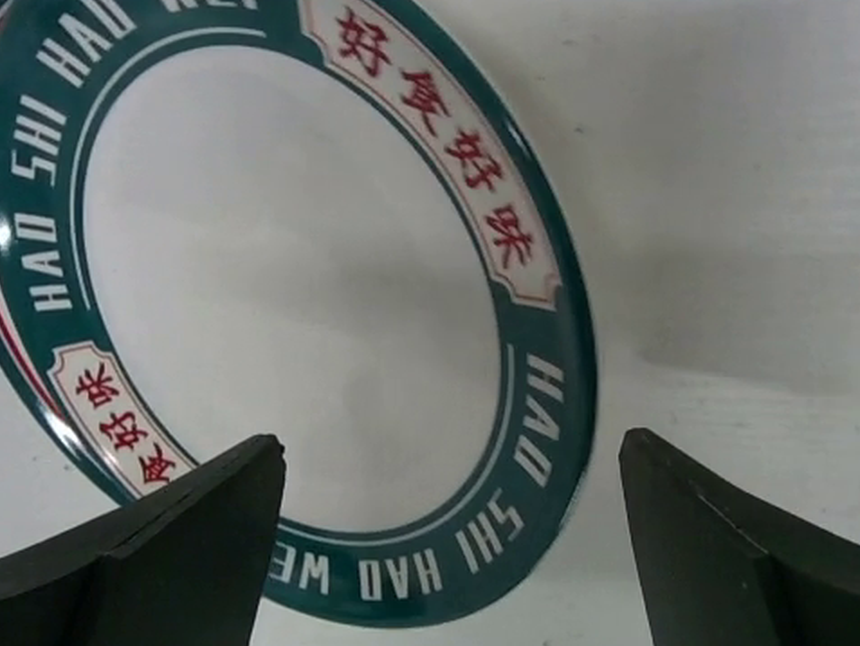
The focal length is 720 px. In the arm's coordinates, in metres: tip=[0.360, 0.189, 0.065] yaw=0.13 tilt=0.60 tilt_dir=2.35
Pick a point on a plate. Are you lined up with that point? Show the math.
Plate: at (246, 204)
Spot straight below the gripper: (509, 376)
Offset right in the image ≈ -0.073 m
Offset up in the image ≈ 0.039 m
Image right, in the arm's axes = (cos(yaw), sin(yaw)) = (cos(0.13), sin(0.13)) = (0.992, 0.130)
Image up, in the arm's axes = (-sin(yaw), cos(yaw)) = (-0.130, 0.992)
Move = offset right × image right + offset up × image up = -0.073 × (0.992, 0.130) + 0.039 × (-0.130, 0.992) = (-0.077, 0.029) m
Goal = tip + move = (0.360, 0.189) + (-0.077, 0.029) = (0.283, 0.218) m
Length of the move = √((-0.077)² + 0.029²) = 0.082 m
Lined up (within 0.02 m)? 0.082 ≥ 0.02, so no
